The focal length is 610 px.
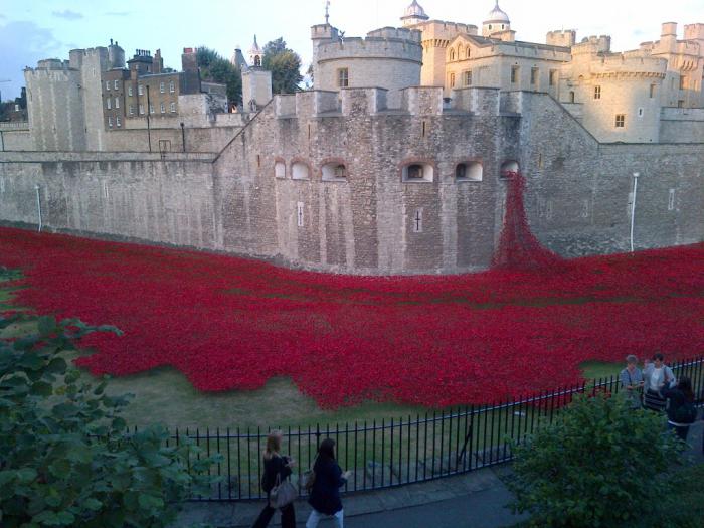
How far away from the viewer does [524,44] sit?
4012cm

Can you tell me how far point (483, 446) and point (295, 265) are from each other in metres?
16.1

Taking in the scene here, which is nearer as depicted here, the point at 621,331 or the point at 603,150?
the point at 621,331

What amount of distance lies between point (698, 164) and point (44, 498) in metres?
33.4

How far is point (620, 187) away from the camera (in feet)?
91.8

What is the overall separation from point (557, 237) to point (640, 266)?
3434 mm

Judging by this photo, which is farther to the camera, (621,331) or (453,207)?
(453,207)

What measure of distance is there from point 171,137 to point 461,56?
20.4 m

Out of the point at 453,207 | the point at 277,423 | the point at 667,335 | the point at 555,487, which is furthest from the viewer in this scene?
the point at 453,207

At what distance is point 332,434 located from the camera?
35.0 feet

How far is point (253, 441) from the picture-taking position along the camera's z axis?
35.2 ft

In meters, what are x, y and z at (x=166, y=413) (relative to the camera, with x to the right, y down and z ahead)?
(-3.56, 2.87, 11.76)

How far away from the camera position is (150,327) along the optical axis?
16156mm

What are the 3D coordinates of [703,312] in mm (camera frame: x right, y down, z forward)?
(10239, 1406, 17859)

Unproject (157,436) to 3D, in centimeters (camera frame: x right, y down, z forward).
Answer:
(-137, 122, 433)

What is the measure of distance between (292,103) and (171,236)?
1009 centimetres

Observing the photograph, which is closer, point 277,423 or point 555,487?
point 555,487

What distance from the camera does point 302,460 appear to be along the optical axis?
9.99 m

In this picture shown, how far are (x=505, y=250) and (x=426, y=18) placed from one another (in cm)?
4025

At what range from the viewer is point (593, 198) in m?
27.2

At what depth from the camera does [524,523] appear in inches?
305

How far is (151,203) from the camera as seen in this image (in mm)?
30906

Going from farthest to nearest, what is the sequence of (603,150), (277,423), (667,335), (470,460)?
(603,150), (667,335), (277,423), (470,460)
